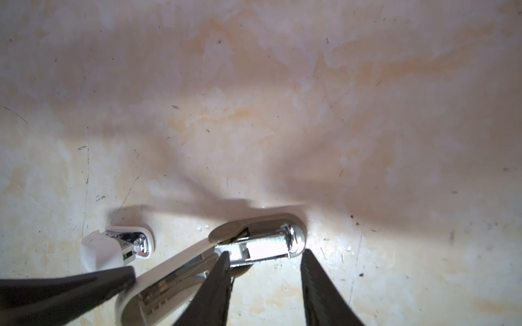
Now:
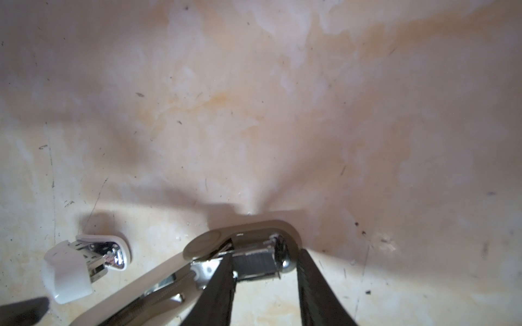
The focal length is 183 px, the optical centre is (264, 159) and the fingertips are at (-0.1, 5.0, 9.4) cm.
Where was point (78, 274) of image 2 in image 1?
[114, 257]
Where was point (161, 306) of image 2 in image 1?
[191, 281]
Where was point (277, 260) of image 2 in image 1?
[287, 244]
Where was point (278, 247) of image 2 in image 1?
[288, 234]
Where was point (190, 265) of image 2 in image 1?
[214, 248]
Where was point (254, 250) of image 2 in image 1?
[268, 236]
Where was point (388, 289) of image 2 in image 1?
[377, 272]
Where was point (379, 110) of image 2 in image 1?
[369, 126]
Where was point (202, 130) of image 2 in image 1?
[226, 138]
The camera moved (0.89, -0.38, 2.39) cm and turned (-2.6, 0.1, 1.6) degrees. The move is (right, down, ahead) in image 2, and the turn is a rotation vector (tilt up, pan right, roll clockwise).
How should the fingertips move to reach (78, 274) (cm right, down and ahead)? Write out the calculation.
Same point in image 1: (114, 257)
Lens distortion: small
Without the rotation = (114, 257) rotated by (2.6, -0.1, -1.6) degrees = (120, 251)
Parallax in x = 120 - 78 = 42 px
Pixels from centre = 120 - 264 = -144 px
Depth = (focal length * move right - pixels from centre * move ahead) / parallax = (183 * 0.89 - (-144) * 2.39) / 42 = (162.87 - (-344.16)) / 42 = 507.03 / 42 = 12.1 cm
Right of the camera ~ -12.4 cm
Down from the camera ~ 7.2 cm
Offset = (right, down, depth) - fingertips = (-12.4, 7.2, 12.1) - (-0.1, 5.0, 9.4) = (-12.3, 2.2, 2.7) cm
If I closed now, would that point be between the fingertips? no
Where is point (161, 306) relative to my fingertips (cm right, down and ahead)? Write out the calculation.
Same point in image 1: (191, 281)
Lens distortion: small
Without the rotation = (191, 281) rotated by (2.6, -0.1, -1.6) degrees = (196, 271)
Parallax in x = 196 - 161 = 35 px
Pixels from centre = 196 - 264 = -68 px
Depth = (focal length * move right - pixels from centre * move ahead) / parallax = (183 * 0.89 - (-68) * 2.39) / 35 = (162.87 - (-162.52)) / 35 = 325.39 / 35 = 9.3 cm
Right of the camera ~ -5.3 cm
Down from the camera ~ 7.1 cm
Offset = (right, down, depth) - fingertips = (-5.3, 7.1, 9.3) - (-0.1, 5.0, 9.4) = (-5.2, 2.1, -0.1) cm
If I closed now, would that point be between the fingertips? no
